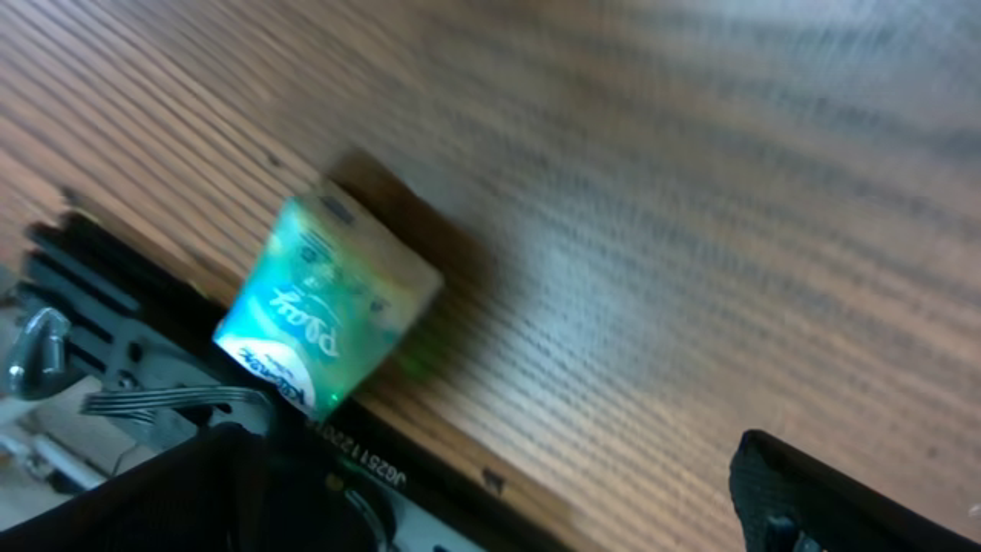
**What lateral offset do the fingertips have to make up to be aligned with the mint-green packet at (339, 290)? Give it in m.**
Just about 0.045 m to the left.

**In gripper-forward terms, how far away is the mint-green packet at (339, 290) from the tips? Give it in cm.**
That'd be 6.2 cm.

